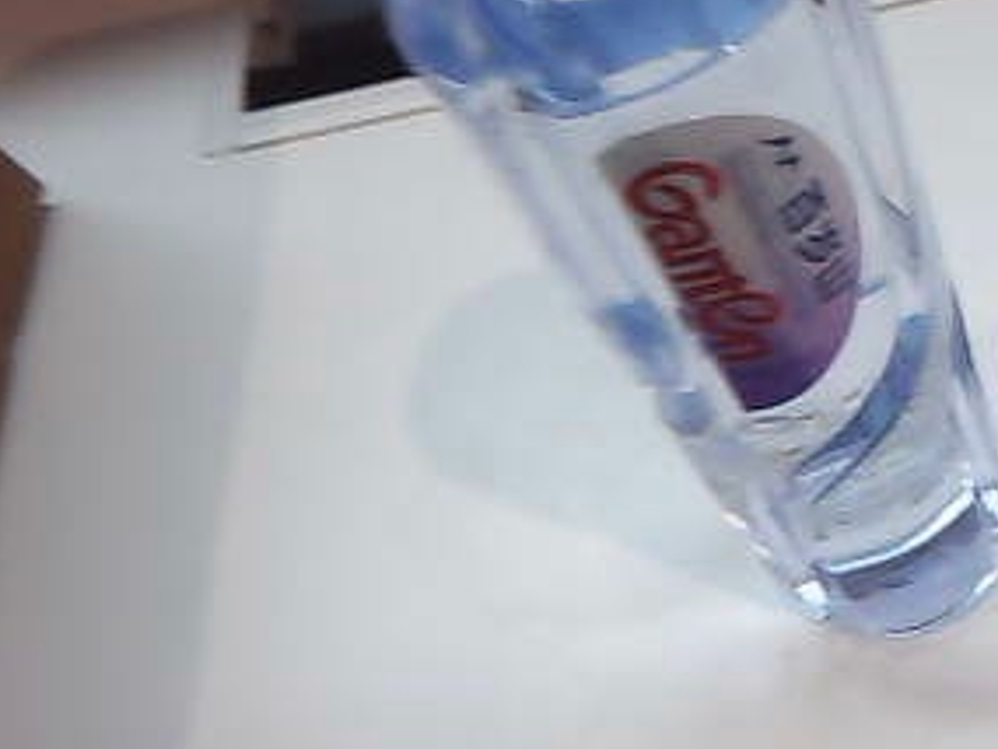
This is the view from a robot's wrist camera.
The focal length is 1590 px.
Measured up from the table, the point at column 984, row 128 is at 0.0 cm.
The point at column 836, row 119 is 18.0 cm above the table.
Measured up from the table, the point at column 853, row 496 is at 8.1 cm.
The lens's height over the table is 35.4 cm.
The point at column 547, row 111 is 20.3 cm above the table.
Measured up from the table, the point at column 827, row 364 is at 12.9 cm.
